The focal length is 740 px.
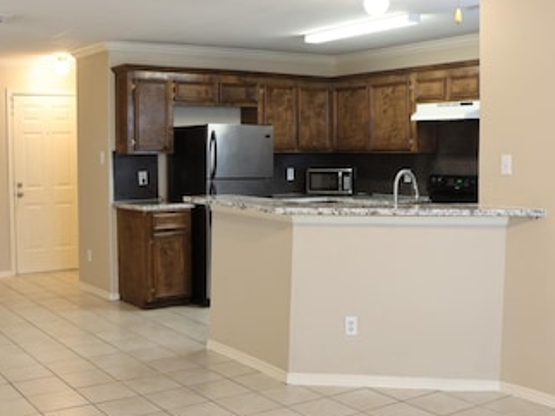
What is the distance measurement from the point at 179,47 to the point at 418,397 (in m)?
3.99

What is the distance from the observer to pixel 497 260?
4290 millimetres

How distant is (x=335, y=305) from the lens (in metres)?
4.35

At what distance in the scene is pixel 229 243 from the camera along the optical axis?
4889 mm

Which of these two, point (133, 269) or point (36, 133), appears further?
point (36, 133)

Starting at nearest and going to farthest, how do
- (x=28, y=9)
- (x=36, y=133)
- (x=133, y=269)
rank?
(x=28, y=9) → (x=133, y=269) → (x=36, y=133)

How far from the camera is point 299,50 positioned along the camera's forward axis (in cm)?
727

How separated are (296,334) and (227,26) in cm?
262

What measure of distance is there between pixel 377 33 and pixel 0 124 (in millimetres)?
4182

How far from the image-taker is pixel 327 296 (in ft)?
14.3

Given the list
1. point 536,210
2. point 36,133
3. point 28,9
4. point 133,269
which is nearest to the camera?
point 536,210

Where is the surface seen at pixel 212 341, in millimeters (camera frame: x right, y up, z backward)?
(-456, -920, -5097)

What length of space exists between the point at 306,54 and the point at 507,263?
3.86 meters

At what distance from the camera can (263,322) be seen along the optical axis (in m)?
4.58

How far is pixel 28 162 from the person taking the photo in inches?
318

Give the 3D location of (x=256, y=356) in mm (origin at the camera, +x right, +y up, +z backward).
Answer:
(-135, -932, -4655)

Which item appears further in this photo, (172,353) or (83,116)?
(83,116)

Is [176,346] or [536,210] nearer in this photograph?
[536,210]

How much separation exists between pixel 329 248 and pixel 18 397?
77.1 inches

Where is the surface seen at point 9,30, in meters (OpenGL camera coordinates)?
(-2.12, 1.41, -5.67)

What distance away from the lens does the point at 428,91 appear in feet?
21.8

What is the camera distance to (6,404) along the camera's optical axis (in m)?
3.92

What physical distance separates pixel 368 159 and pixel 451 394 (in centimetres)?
380
